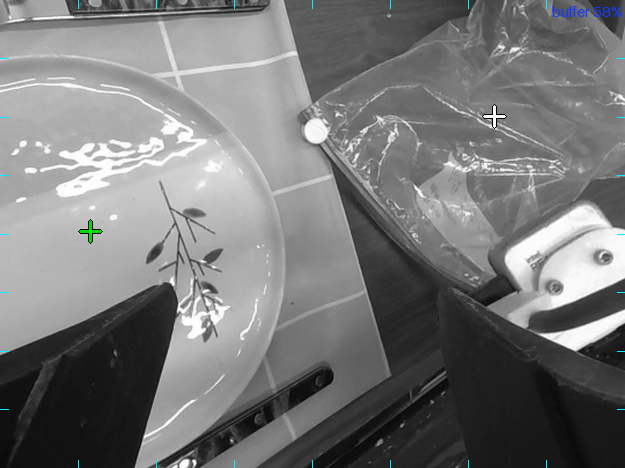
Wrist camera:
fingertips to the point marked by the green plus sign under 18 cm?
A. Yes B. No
A
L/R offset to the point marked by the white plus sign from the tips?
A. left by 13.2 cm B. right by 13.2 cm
B
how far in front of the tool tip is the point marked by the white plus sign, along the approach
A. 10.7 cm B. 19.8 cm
B
